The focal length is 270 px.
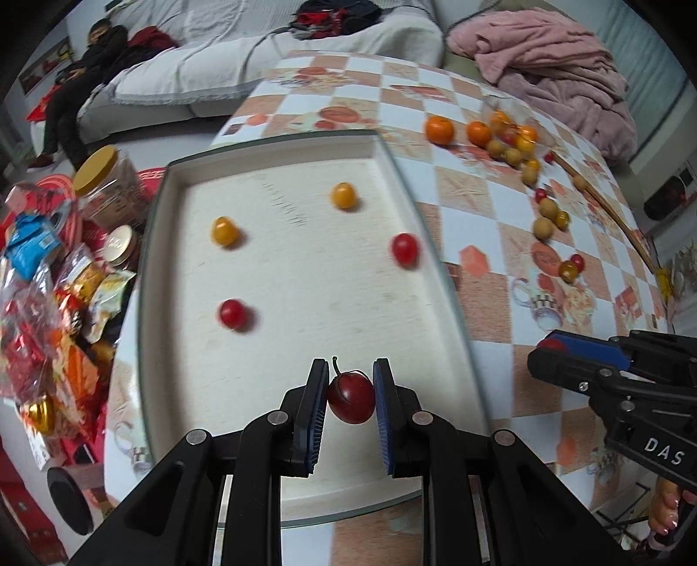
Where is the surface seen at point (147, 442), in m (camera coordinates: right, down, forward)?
(-0.121, 0.086, 0.107)

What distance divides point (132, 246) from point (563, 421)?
2.014 feet

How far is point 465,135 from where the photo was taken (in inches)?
11.59

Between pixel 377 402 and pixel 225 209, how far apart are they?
200 millimetres

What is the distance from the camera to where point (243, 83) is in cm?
67.8

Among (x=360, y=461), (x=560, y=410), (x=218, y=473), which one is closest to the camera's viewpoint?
(x=218, y=473)

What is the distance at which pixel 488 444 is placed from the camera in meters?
0.066

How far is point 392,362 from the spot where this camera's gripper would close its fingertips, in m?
0.054

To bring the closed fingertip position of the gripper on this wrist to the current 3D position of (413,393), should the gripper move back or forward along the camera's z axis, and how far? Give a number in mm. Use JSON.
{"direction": "back", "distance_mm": 35}

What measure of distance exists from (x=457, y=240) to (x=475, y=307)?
0.064 m

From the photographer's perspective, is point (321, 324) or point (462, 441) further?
point (321, 324)

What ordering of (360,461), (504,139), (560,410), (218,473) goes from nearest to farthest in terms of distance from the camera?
(218,473)
(360,461)
(560,410)
(504,139)

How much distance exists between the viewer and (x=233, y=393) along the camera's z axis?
15.6 centimetres

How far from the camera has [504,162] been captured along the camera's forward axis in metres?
0.283

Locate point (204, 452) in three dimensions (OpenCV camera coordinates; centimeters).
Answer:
(-4.1, 4.4, 5.9)

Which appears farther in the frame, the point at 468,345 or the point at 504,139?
the point at 504,139

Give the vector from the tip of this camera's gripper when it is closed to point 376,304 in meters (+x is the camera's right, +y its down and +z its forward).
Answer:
(0.018, -0.030, 0.059)

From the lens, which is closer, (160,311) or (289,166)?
(160,311)

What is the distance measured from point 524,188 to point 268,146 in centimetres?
30.2

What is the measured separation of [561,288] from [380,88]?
376 millimetres

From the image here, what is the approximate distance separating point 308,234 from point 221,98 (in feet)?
3.259

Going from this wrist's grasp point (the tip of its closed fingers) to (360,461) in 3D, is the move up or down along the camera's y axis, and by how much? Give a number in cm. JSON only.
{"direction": "down", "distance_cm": 7.0}

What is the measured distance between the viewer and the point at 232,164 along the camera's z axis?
0.705ft

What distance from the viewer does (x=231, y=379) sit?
159 millimetres

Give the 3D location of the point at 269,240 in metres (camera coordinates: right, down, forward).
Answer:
(-0.063, -0.044, 0.199)

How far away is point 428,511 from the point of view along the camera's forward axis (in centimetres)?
4.7

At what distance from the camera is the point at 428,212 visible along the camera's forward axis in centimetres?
23.2
